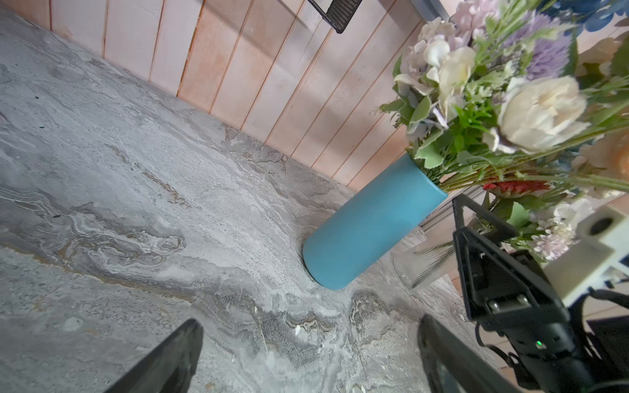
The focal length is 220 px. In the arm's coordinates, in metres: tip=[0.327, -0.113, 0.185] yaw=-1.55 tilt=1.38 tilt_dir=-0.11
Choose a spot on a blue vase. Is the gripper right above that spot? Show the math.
Blue vase: pixel (400, 197)
Spot straight below the gripper: below the image
Gap right in the image ≈ 0.133 m
Gap up in the image ≈ 0.167 m
Image right, in the arm's axes = (cos(yaw), sin(yaw)) = (cos(-1.55), sin(-1.55)) = (0.021, -1.000)
Image up, in the arm's axes = (-sin(yaw), cos(yaw)) = (1.000, 0.021)
Move = gap right · image right + gap up · image up = 0.133 · (0.021, -1.000) + 0.167 · (1.000, 0.021) = (0.170, -0.129) m
Goal = tip + move = (0.327, -0.113) + (0.170, -0.129) = (0.497, -0.242) m
Length of the move = √(0.170² + (-0.129)²) = 0.213 m
Lined up (within 0.02 m)? 0.213 ≥ 0.02, so no
